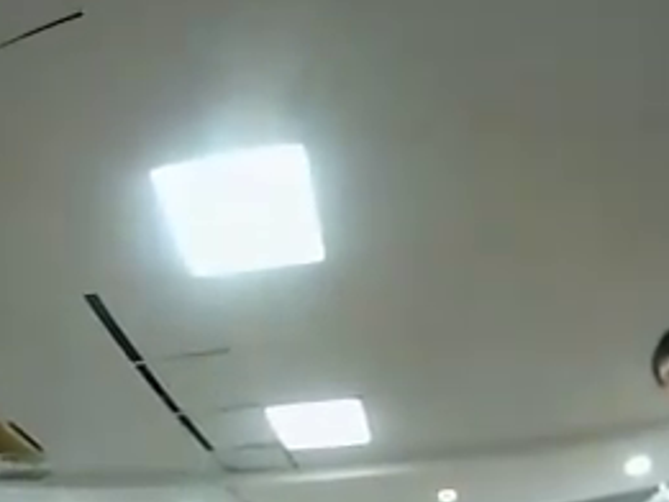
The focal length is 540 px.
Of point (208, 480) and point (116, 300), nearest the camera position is point (116, 300).
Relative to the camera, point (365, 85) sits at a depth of 1.72 m.
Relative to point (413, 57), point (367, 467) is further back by 2.16 m.
